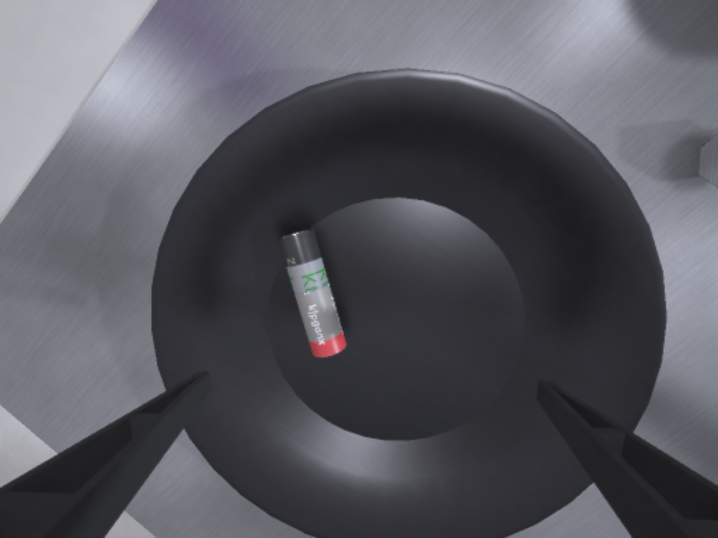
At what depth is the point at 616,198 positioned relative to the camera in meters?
0.120

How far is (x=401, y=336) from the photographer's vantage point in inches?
6.09

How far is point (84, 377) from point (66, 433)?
1.40 inches

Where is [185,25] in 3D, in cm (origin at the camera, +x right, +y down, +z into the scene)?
(-6.9, -9.6, 14.1)

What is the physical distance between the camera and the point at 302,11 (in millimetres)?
137

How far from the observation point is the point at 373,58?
0.453 ft

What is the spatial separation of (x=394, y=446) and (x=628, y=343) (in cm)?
10.4

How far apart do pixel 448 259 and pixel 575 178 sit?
5.2 centimetres

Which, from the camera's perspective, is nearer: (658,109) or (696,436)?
(658,109)

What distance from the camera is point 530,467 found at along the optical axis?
0.149m

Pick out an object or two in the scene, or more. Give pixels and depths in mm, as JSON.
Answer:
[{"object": "battery", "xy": [313, 293], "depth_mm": 137}, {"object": "plate", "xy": [429, 300], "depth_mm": 150}]

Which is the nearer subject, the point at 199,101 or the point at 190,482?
the point at 199,101

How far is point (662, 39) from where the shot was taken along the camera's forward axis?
129mm

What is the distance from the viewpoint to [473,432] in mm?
159

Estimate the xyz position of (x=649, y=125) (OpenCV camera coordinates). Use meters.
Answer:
(0.109, -0.054, 0.134)

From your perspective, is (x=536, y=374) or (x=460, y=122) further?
(x=536, y=374)

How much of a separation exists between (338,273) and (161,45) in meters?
0.116

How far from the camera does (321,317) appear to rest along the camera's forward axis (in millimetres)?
139
